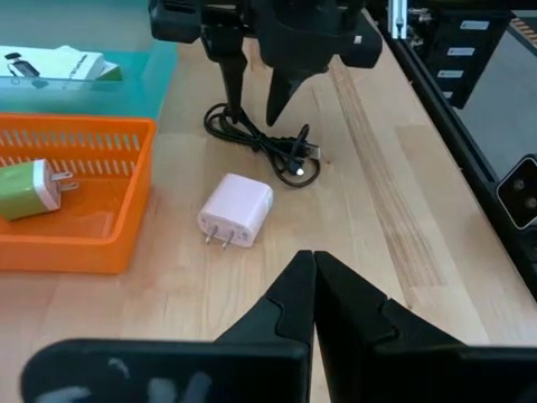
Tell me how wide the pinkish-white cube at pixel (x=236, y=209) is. 4.2cm.
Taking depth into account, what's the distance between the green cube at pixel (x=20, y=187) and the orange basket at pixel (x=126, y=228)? 9.4cm.
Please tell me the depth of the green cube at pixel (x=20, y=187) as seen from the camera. 25.1cm.
